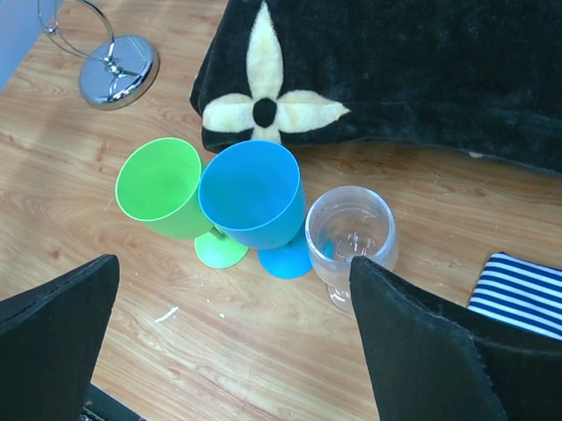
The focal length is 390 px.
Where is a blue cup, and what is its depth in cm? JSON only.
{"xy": [250, 187], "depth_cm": 37.0}
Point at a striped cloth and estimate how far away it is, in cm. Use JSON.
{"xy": [521, 293], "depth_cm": 35.7}
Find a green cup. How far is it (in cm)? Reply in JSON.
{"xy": [159, 177], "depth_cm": 38.5}
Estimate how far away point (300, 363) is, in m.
0.405
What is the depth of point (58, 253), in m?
0.556
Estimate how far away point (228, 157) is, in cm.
33.6
